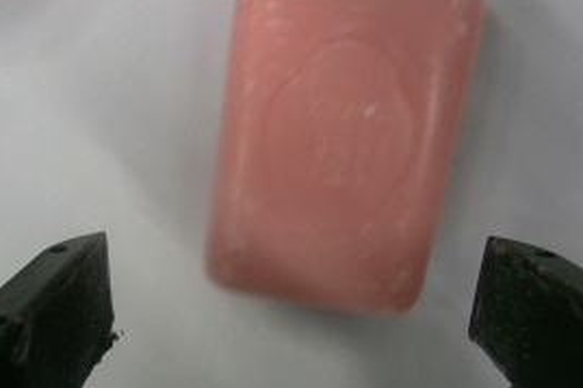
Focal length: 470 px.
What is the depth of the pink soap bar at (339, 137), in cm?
10.4
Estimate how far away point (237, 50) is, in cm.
10.2
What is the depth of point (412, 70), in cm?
9.6
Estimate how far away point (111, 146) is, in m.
0.134
